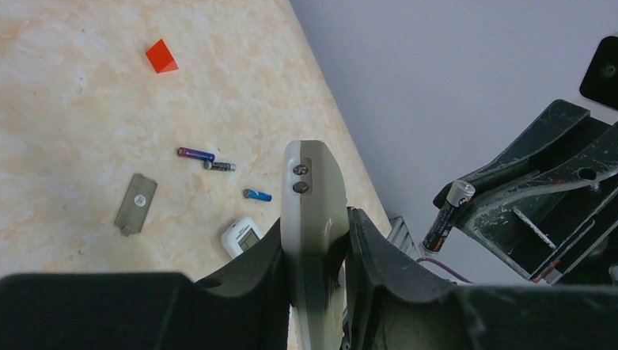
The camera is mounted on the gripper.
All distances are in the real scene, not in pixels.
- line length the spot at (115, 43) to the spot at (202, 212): 7.9 inches
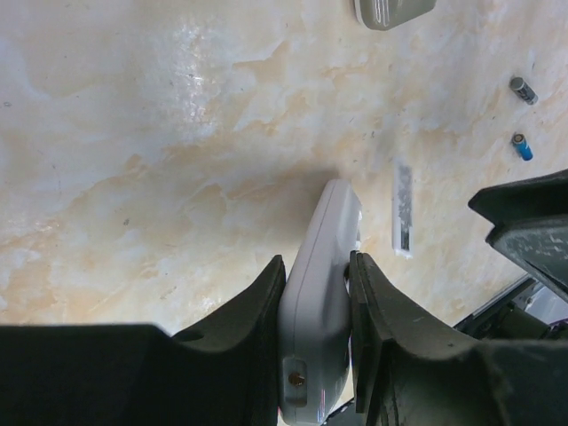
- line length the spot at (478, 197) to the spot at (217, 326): 6.6 inches
